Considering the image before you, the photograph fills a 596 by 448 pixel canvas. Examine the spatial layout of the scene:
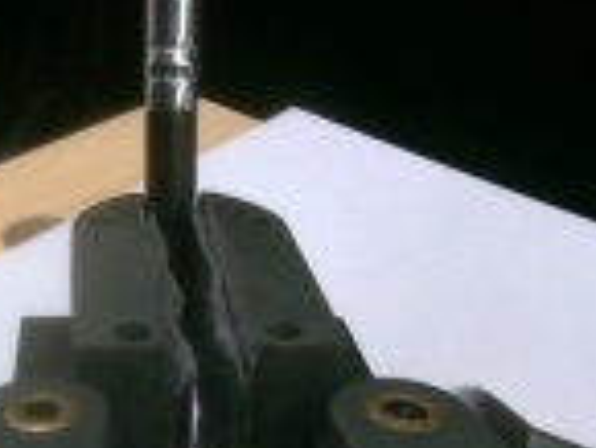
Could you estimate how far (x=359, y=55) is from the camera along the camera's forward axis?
1.184 meters

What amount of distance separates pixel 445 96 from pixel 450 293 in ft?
2.136

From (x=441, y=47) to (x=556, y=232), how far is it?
0.557m

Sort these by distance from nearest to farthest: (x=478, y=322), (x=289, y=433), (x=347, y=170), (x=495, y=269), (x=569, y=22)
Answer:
(x=289, y=433) < (x=478, y=322) < (x=495, y=269) < (x=347, y=170) < (x=569, y=22)

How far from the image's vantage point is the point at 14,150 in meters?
1.518

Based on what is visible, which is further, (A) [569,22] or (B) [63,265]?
(A) [569,22]

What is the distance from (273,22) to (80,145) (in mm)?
694

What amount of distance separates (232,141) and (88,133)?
105 mm

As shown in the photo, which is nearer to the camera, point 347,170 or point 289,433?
point 289,433

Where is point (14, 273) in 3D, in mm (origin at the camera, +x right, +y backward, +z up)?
(-143, -436, -25)

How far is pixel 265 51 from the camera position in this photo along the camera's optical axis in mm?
1283

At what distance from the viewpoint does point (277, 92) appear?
50.98 inches

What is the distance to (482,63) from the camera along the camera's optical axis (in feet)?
3.530

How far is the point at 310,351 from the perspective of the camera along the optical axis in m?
0.080

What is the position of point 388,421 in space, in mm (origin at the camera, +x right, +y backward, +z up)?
(7, -74, -16)

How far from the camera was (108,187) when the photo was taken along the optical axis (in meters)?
0.567

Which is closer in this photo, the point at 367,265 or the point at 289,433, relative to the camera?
the point at 289,433

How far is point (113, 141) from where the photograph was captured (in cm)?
62.5

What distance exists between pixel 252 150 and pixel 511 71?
532 millimetres

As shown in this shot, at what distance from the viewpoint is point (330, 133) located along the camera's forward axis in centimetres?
65.3

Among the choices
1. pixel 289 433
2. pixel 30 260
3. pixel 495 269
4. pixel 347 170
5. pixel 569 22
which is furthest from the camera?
pixel 569 22

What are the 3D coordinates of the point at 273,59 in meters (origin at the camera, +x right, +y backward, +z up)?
(-0.038, -1.277, 0.231)

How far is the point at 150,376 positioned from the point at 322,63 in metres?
1.169
